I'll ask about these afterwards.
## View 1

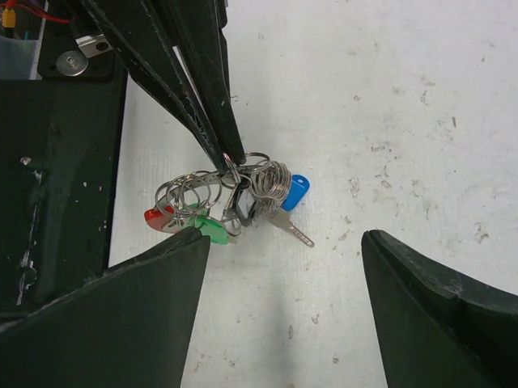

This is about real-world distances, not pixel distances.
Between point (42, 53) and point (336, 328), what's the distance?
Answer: 0.393 m.
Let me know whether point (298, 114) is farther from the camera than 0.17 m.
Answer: Yep.
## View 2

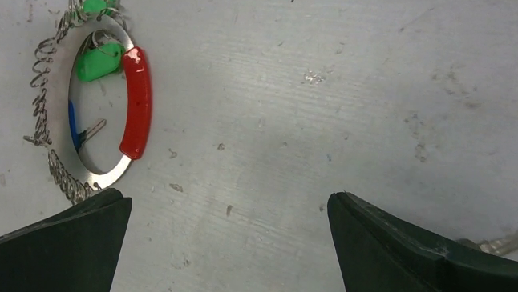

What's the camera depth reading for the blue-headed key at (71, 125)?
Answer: 0.269 m.
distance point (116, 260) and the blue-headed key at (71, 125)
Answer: 0.180 m.
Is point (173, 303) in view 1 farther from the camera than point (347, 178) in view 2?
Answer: Nope.
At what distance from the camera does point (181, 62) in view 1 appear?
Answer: 0.151 m.
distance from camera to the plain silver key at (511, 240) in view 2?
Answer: 0.194 m.
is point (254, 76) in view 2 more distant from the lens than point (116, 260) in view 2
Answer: Yep.
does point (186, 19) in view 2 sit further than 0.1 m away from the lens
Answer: Yep.
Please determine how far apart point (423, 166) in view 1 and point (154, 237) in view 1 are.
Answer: 0.270 m.
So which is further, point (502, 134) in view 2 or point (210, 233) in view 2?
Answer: Point (210, 233) in view 2.
